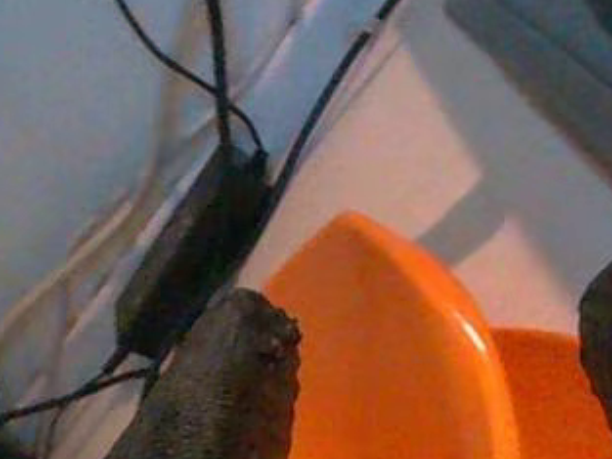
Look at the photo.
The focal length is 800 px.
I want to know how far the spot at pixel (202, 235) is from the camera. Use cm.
45.4 cm
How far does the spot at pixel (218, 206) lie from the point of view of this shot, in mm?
451 mm
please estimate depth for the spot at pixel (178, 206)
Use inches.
19.3 in
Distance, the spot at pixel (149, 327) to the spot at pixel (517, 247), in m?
0.267 m
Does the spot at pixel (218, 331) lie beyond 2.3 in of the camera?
yes
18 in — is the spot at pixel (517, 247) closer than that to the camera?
yes
